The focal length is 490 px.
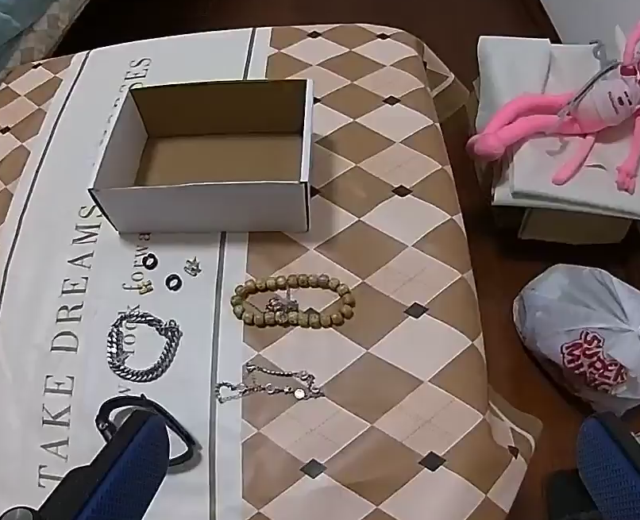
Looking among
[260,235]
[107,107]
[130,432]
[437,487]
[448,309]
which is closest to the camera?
[130,432]

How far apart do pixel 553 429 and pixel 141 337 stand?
0.701 m

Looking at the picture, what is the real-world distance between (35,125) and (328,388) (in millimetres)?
455

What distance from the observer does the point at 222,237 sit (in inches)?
16.54

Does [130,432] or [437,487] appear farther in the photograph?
[437,487]

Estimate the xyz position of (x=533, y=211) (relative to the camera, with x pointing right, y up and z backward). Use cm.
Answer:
(35.8, 8.4, -76.7)

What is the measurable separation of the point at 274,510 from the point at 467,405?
0.520 feet

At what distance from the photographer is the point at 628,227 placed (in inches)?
31.03

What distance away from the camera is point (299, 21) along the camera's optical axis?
127.2cm

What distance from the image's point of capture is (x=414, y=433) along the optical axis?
32.7cm

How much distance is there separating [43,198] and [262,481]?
352mm

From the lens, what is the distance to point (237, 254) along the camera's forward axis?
0.412 metres

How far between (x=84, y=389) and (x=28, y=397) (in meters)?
0.059

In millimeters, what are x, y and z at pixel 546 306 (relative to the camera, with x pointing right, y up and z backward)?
(375, -76, -750)

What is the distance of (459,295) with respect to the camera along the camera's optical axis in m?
0.383

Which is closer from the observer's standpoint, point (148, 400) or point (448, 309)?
point (148, 400)

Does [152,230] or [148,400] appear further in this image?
[152,230]

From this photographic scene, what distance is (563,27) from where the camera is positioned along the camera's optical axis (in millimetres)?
1098

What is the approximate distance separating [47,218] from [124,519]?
43.0cm

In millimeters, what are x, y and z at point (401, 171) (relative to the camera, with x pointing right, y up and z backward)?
(76, 84, -452)

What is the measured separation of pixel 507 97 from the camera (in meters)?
0.831

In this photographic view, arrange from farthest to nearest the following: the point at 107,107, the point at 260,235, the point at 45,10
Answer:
the point at 45,10
the point at 107,107
the point at 260,235

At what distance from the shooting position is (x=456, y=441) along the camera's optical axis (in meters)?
0.321
